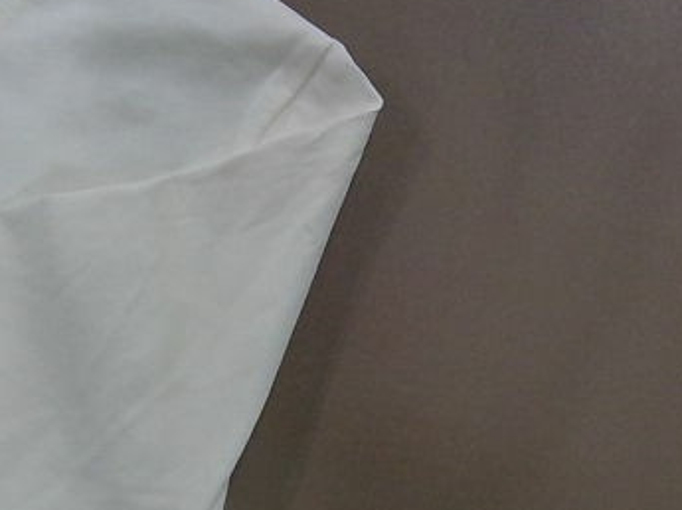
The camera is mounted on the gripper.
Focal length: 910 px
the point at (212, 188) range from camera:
33 centimetres
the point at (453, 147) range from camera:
32 centimetres
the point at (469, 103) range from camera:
32 centimetres
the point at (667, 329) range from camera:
31 centimetres
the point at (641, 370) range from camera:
31 centimetres
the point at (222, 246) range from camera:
33 centimetres
